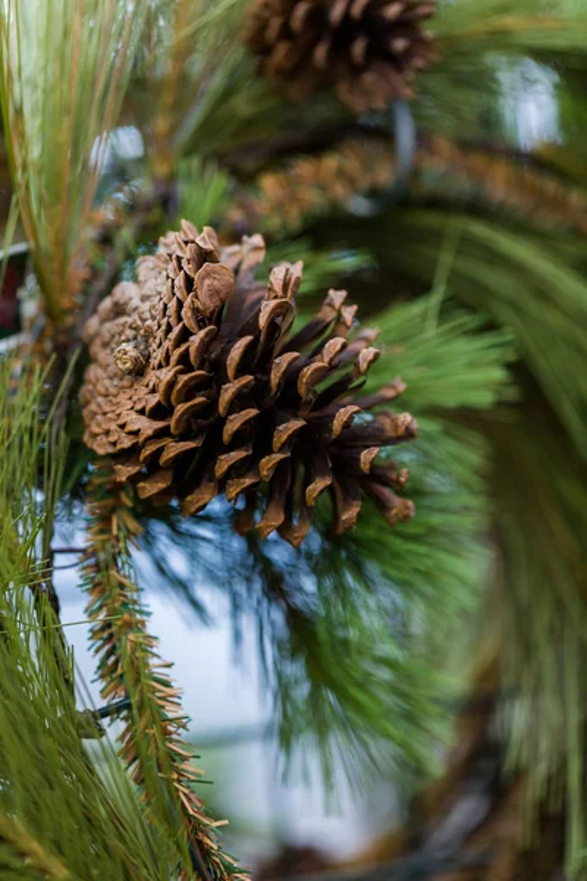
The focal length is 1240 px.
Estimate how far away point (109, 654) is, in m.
0.297
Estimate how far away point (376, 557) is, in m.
0.357
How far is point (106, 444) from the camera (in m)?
0.305
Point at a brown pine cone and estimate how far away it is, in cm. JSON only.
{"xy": [237, 389], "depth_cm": 29.4}
